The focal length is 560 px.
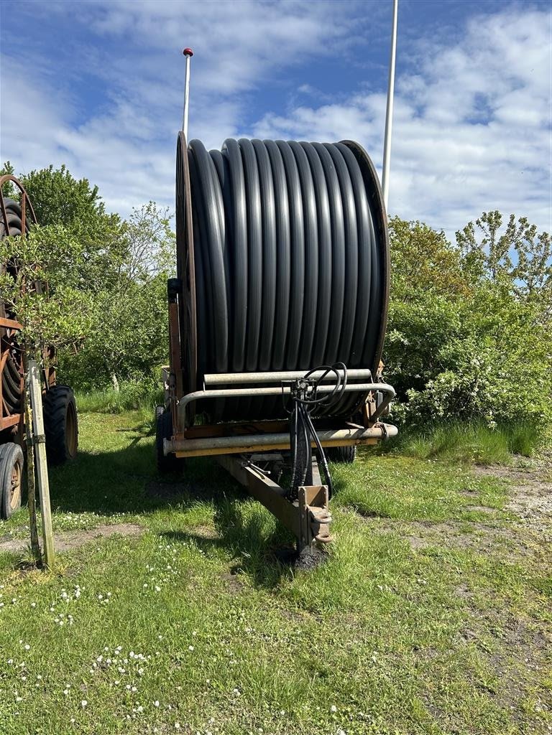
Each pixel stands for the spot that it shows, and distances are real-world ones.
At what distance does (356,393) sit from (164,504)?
2.28 meters

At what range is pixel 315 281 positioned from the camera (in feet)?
16.1

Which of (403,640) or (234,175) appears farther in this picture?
(234,175)

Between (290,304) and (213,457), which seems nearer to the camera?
(290,304)

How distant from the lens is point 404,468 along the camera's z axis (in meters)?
7.33

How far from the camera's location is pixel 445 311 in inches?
348

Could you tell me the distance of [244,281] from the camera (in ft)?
15.5

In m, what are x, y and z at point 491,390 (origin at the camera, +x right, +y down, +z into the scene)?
(3.12, 0.34, 8.16)

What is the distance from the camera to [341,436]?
17.7 feet

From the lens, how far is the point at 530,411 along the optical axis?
8.05 metres

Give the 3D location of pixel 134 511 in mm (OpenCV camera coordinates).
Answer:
(-1414, 1443, 5629)

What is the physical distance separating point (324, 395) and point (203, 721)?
2.93 meters

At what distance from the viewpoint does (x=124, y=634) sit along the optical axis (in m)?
3.32

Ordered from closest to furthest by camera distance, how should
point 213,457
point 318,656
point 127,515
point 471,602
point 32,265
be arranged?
point 318,656, point 471,602, point 32,265, point 127,515, point 213,457

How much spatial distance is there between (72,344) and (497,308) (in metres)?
7.16

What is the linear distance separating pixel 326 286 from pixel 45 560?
315cm

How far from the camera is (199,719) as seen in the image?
2697 mm

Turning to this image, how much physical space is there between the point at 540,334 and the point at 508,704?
9321 millimetres

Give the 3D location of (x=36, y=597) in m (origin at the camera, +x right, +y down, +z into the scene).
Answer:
(-1.60, 1.54, 3.76)

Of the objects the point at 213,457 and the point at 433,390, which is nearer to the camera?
the point at 213,457

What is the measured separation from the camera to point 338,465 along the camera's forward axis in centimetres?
718

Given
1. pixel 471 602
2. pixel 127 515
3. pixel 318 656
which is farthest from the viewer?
pixel 127 515

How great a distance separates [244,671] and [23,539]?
273cm
